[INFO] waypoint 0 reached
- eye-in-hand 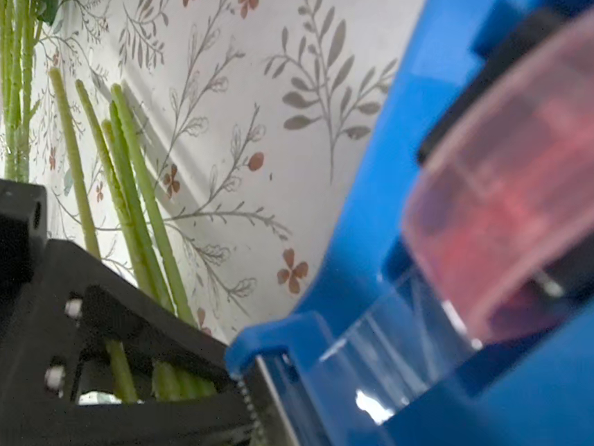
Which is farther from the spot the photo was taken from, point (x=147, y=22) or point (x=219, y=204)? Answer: point (x=147, y=22)
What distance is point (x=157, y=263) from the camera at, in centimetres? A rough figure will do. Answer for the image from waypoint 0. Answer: approx. 17 cm
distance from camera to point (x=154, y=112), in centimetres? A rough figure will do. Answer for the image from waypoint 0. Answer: approx. 22 cm
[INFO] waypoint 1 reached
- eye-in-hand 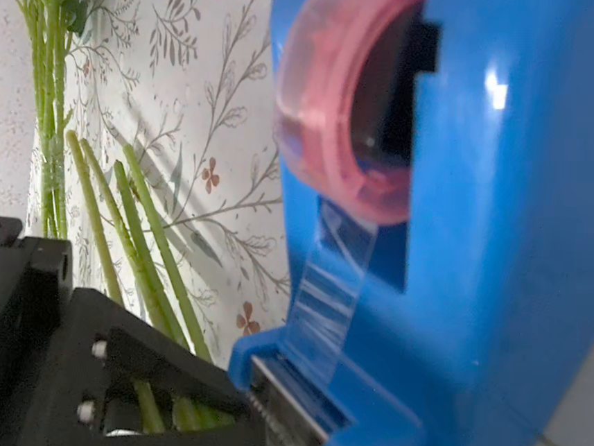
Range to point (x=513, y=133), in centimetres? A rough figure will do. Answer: approx. 6 cm
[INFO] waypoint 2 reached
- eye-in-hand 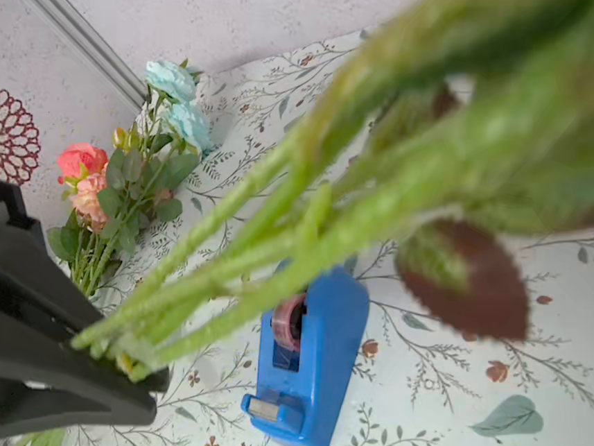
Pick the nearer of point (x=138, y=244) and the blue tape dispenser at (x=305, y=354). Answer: the blue tape dispenser at (x=305, y=354)
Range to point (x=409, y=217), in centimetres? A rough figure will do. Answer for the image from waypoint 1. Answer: approx. 8 cm
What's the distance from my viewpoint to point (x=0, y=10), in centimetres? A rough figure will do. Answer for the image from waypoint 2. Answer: approx. 68 cm
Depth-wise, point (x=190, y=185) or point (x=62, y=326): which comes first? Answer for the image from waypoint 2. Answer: point (x=62, y=326)
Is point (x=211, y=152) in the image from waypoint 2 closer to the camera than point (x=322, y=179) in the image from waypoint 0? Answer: no
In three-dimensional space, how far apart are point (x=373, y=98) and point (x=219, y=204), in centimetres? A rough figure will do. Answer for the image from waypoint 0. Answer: approx. 7 cm
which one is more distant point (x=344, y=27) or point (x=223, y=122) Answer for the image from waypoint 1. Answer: point (x=223, y=122)
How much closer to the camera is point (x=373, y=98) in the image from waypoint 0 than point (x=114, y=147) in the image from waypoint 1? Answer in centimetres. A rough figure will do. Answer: 17 cm
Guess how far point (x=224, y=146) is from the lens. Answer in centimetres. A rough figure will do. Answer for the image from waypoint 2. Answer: approx. 58 cm
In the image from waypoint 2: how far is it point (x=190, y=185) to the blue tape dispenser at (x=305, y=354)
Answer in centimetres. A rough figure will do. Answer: approx. 33 cm
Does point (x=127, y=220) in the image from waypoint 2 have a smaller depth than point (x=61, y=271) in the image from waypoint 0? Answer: no
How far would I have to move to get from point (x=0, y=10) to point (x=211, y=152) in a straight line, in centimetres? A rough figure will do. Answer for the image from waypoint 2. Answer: approx. 44 cm
